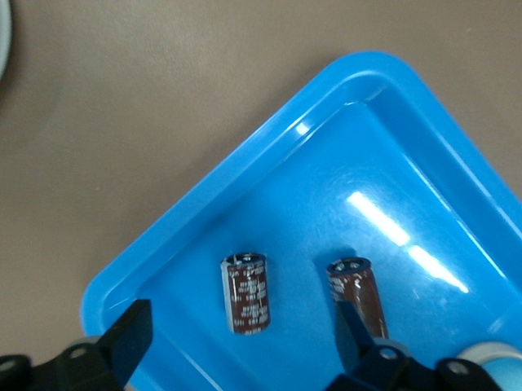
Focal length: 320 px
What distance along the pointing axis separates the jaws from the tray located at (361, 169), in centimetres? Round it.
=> 6 centimetres more.
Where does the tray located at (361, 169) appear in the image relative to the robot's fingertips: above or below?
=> In the image, the tray located at (361, 169) is above the robot's fingertips.
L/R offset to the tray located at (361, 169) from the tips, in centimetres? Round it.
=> That's 8 centimetres to the right.
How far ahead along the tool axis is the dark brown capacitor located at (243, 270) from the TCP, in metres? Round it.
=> Roughly 0.03 metres.
